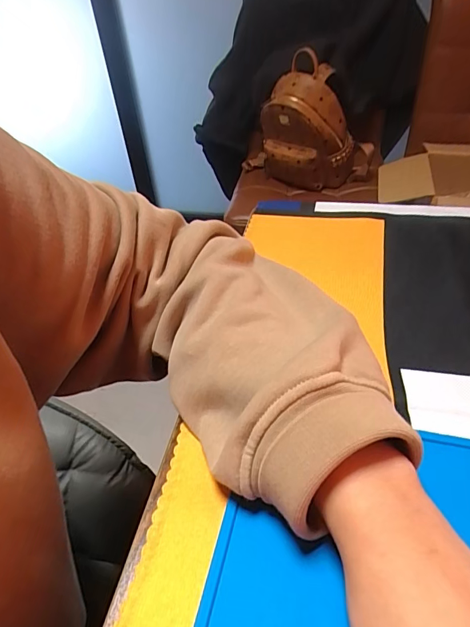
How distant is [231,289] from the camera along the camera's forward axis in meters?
0.262

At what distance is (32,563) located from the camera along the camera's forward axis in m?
0.231

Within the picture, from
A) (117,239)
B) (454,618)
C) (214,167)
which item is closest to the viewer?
(454,618)

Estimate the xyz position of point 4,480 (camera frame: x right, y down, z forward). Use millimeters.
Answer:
(-108, 79, 202)

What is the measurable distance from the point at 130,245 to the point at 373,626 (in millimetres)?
220

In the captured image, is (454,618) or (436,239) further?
(436,239)

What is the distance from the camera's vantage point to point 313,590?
19.1 cm

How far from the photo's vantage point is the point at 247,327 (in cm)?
24.3

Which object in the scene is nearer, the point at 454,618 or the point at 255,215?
the point at 454,618

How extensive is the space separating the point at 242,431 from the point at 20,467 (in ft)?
0.372

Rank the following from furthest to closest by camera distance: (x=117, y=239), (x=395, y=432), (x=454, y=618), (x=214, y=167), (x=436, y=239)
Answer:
1. (x=214, y=167)
2. (x=436, y=239)
3. (x=117, y=239)
4. (x=395, y=432)
5. (x=454, y=618)

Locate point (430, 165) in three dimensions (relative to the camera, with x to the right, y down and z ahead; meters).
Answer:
(0.437, -0.331, 0.958)

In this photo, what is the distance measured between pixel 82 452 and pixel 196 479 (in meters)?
0.307

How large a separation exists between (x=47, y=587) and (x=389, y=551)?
0.196m

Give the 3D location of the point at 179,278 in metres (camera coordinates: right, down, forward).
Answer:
(-0.035, -0.022, 0.276)

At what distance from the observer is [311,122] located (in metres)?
1.017

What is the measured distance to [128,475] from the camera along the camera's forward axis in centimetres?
50.6

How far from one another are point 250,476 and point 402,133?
1335 mm

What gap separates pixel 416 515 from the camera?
0.174m

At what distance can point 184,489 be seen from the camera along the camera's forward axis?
23.1 cm

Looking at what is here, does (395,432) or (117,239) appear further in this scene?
(117,239)

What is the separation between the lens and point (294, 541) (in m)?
0.207

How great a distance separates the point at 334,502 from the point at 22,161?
0.209m
